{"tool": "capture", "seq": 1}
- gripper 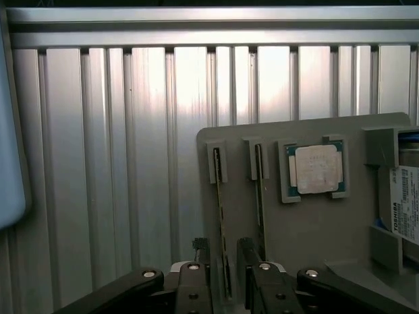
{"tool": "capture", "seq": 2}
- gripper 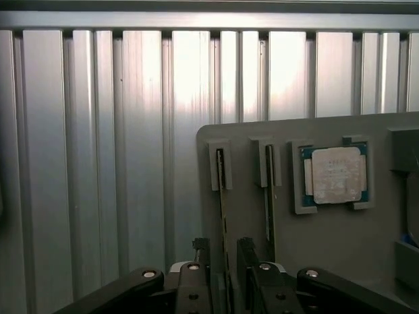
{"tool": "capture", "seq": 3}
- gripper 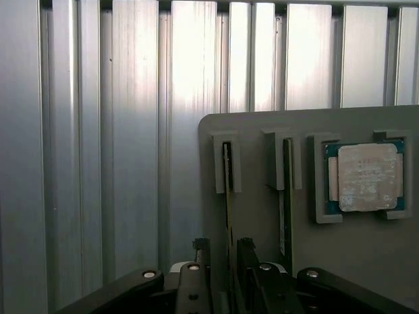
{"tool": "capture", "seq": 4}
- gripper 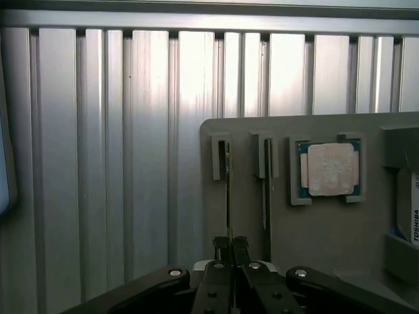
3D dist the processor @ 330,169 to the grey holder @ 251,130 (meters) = 0.073
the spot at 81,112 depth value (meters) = 0.232
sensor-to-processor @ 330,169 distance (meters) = 0.218
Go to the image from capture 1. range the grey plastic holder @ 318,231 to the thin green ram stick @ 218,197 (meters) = 0.104
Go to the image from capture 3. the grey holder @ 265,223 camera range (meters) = 0.180
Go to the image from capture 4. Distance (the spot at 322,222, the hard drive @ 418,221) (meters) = 0.070
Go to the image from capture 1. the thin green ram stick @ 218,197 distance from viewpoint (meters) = 0.243
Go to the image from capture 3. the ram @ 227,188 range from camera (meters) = 0.158
